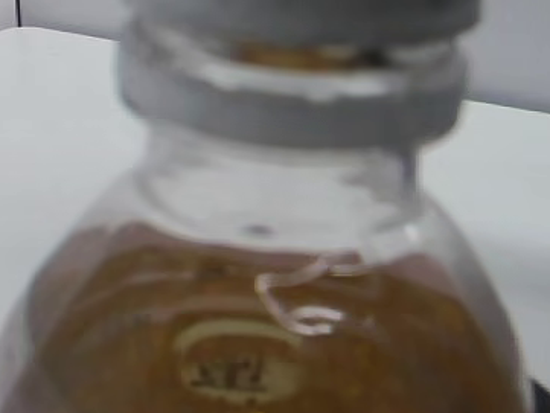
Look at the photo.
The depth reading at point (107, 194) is 408 mm.
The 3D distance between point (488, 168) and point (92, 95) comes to 278 mm.
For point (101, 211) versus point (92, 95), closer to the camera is point (101, 211).
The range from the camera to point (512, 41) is 569 mm.
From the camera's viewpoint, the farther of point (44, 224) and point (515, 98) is point (515, 98).
